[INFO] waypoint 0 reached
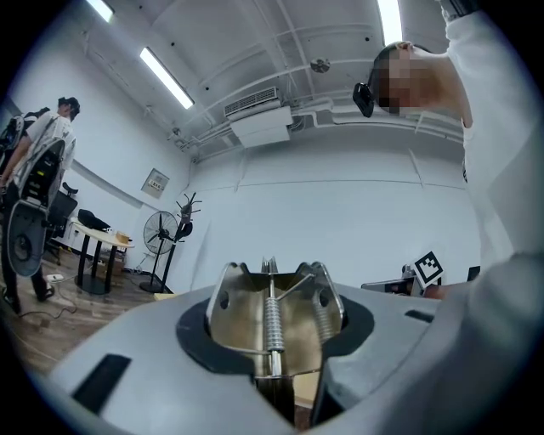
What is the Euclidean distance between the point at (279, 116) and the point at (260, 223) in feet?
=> 5.0
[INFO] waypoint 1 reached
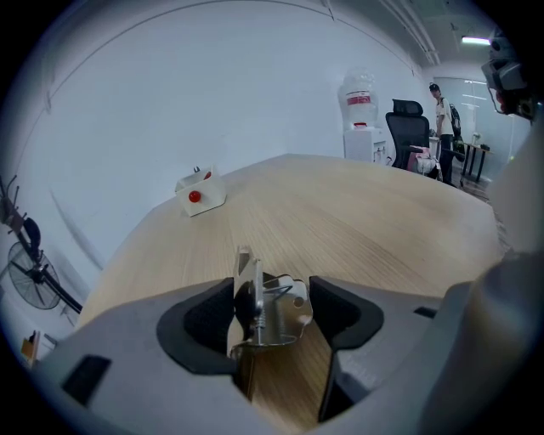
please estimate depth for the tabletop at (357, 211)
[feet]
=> 0.6
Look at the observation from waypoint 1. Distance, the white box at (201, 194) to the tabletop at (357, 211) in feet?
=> 1.2
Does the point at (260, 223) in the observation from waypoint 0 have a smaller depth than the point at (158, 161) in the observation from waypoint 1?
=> Nope.
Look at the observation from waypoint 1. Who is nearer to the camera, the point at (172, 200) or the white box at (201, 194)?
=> white box at (201, 194)
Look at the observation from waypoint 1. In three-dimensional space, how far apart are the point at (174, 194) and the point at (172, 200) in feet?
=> 0.3
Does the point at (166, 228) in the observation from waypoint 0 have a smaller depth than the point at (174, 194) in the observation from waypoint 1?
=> Nope.
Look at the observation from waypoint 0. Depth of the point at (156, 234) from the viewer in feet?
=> 6.1
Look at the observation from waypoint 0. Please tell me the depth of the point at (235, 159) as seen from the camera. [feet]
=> 8.3
